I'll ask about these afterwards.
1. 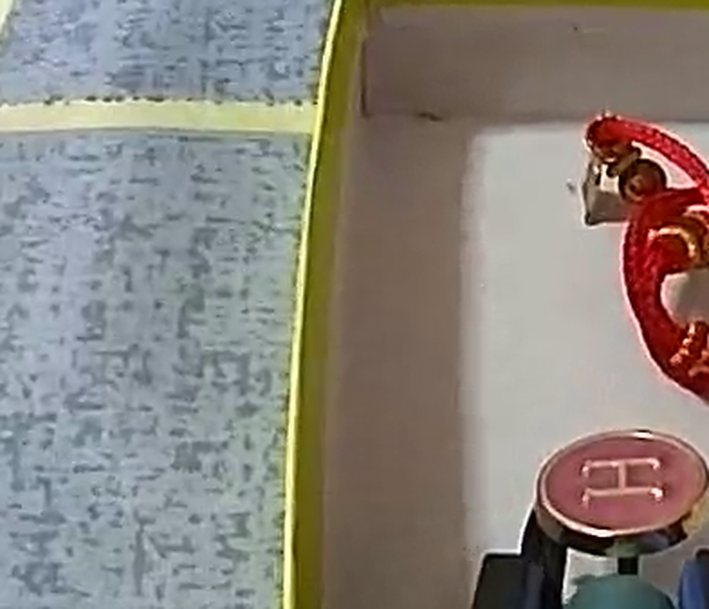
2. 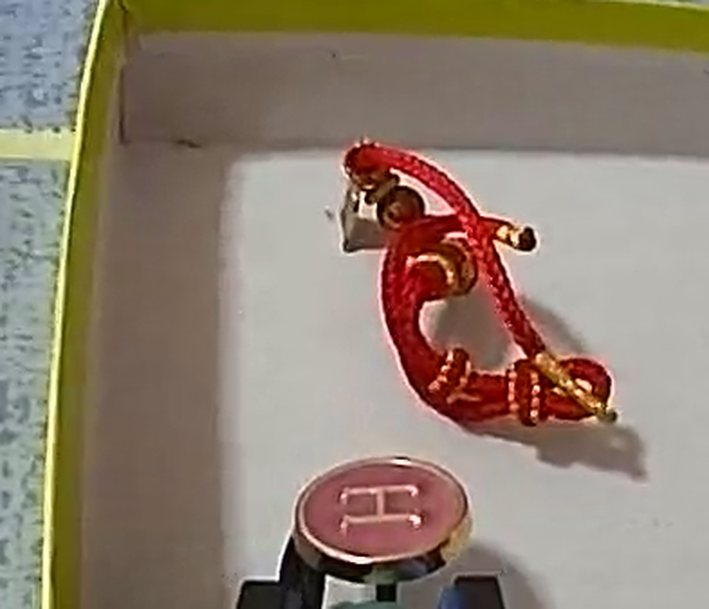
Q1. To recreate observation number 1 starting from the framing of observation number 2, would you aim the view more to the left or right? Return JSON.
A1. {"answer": "left"}

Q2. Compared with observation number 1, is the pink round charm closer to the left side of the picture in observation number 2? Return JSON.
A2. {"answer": "yes"}

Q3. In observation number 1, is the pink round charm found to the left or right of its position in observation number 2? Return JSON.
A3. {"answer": "right"}

